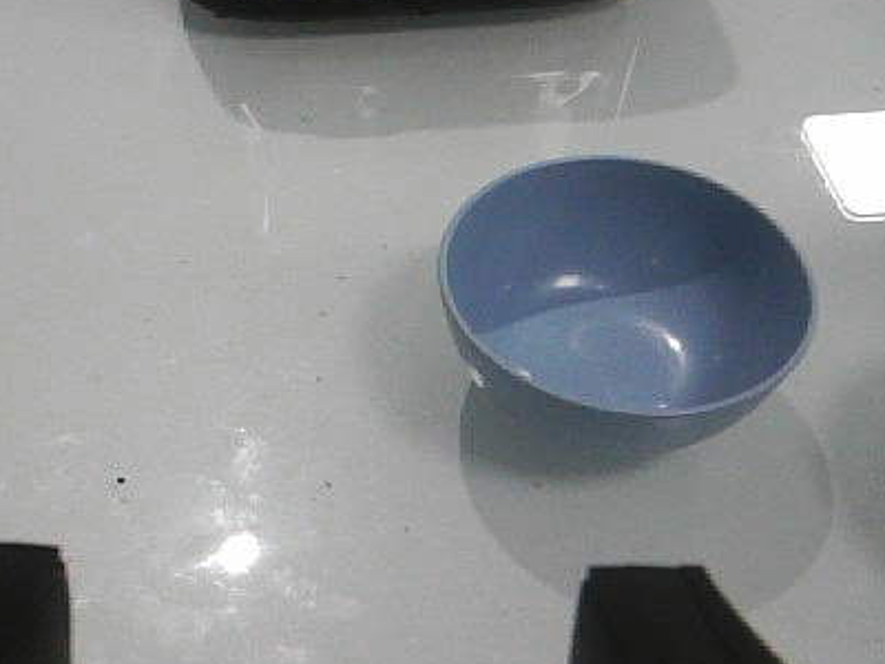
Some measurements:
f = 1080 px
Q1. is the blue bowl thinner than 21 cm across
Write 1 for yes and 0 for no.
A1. 1

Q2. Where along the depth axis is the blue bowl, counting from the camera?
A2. 45.3 cm.

